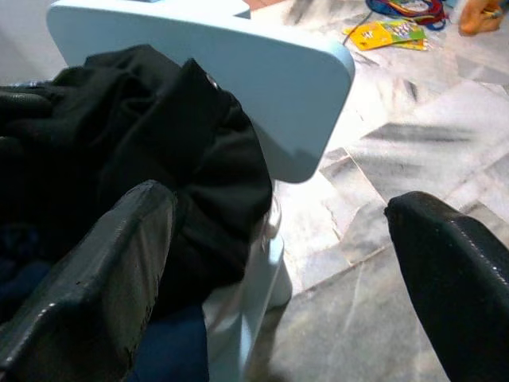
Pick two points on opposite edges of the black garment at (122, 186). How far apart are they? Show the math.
Real size ≈ 18.0 cm
Opposite edges: (20, 221), (257, 141)
Size in pixels = √((257 − 20)² + (221 − 141)²) = 250 px
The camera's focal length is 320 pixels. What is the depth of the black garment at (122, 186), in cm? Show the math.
Distance from the camera = focal length × real size ÷ size in pixels = 320 × 18.0 ÷ 250 = 23.0 cm
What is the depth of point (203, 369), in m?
0.202
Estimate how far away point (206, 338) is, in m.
0.207
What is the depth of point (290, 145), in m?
0.362
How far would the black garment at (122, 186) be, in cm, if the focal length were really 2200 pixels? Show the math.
Distance from the camera = focal length × real size ÷ size in pixels = 2200 × 18.0 ÷ 250 = 158.4 cm
